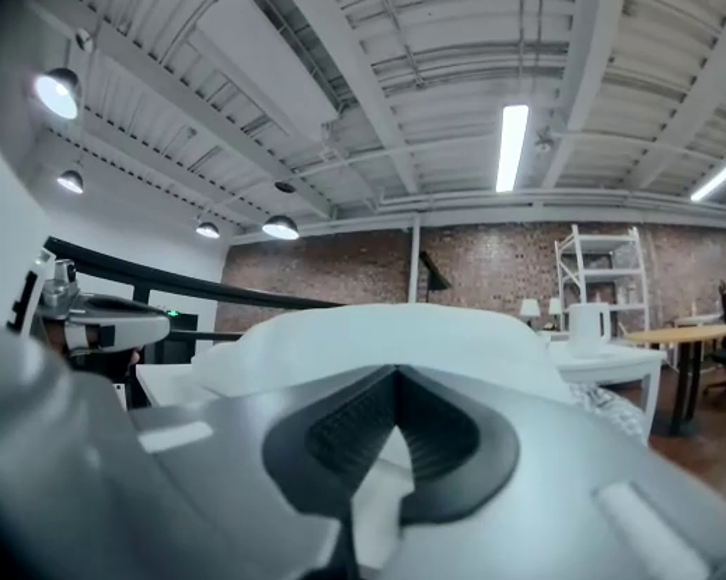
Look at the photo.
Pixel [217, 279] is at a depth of 222.3 in.
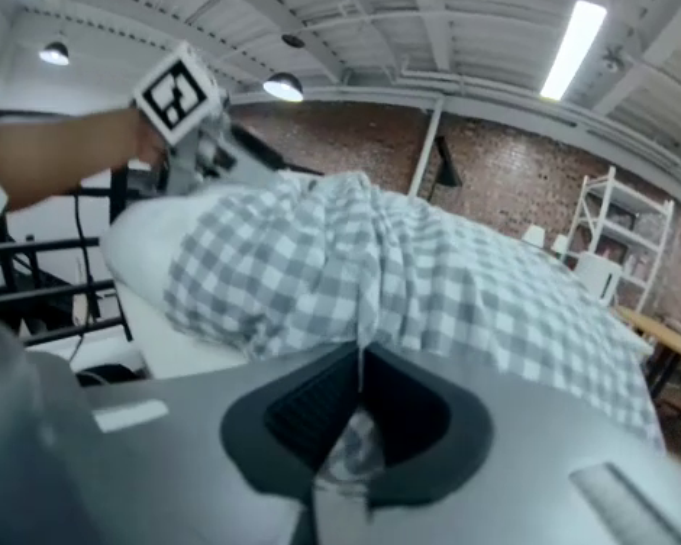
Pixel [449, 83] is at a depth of 72.8 in.
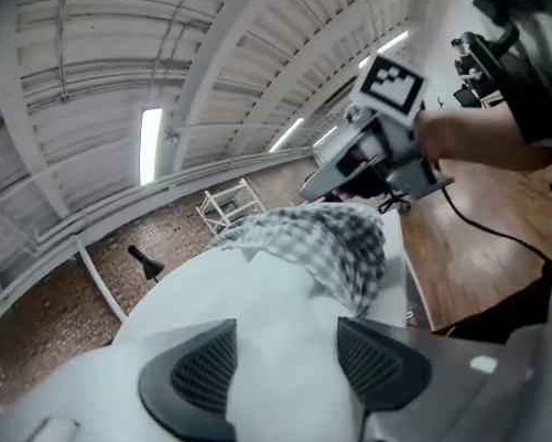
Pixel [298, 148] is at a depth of 201.7 in.
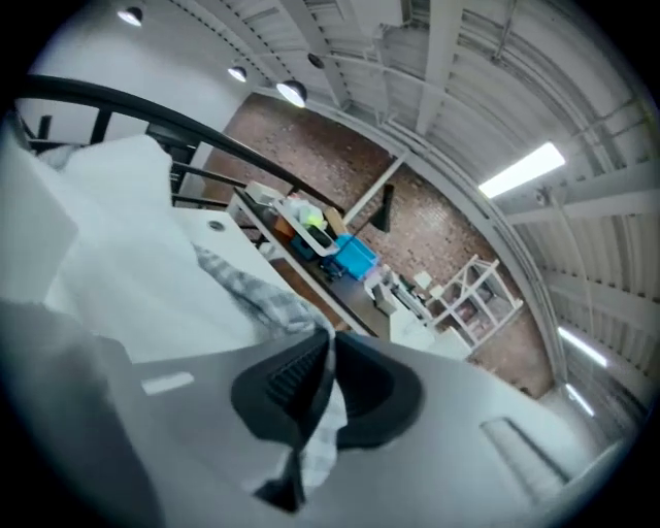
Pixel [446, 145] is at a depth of 74.0 in.
